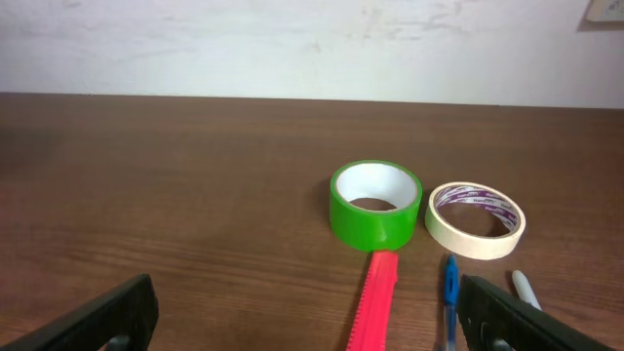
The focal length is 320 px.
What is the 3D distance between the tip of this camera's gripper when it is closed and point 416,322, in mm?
197

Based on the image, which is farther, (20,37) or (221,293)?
(20,37)

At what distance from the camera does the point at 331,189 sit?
0.311 metres

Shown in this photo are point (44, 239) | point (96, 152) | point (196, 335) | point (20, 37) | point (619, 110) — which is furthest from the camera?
point (20, 37)

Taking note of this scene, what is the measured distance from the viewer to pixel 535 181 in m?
0.393

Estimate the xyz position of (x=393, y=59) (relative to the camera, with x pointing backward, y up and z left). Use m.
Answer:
(-0.559, 0.203, -0.149)

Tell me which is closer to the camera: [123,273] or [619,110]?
[123,273]

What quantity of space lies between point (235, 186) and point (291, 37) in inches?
12.18

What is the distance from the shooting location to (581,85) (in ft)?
1.769

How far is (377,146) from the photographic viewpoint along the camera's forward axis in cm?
47.2

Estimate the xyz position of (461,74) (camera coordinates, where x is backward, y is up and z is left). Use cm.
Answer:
(-55.7, 17.7, -27.0)

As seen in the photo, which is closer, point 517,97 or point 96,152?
point 96,152

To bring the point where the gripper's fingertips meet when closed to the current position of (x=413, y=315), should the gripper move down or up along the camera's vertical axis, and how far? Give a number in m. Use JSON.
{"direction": "down", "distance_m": 0.080}

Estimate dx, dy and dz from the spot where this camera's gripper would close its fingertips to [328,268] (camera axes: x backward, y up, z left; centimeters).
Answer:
(-20.1, -5.3, -1.8)

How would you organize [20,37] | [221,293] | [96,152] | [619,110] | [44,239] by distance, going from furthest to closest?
[20,37]
[619,110]
[96,152]
[44,239]
[221,293]

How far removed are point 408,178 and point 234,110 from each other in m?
0.382

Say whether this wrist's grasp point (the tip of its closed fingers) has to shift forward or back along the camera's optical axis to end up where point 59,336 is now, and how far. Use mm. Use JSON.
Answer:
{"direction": "back", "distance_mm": 35}

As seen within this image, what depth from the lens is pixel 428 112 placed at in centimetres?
56.0

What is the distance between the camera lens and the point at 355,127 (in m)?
0.523

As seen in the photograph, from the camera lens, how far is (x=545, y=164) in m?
0.424

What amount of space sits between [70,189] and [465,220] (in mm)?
486

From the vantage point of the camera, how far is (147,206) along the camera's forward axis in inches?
14.85

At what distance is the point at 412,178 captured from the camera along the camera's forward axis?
0.319m

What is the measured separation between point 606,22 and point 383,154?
1.330 feet

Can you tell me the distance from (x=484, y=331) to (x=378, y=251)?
0.737 feet

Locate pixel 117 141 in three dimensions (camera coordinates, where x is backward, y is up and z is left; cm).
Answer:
(-51.1, 5.3, 31.2)

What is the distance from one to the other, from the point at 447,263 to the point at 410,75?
0.388 m
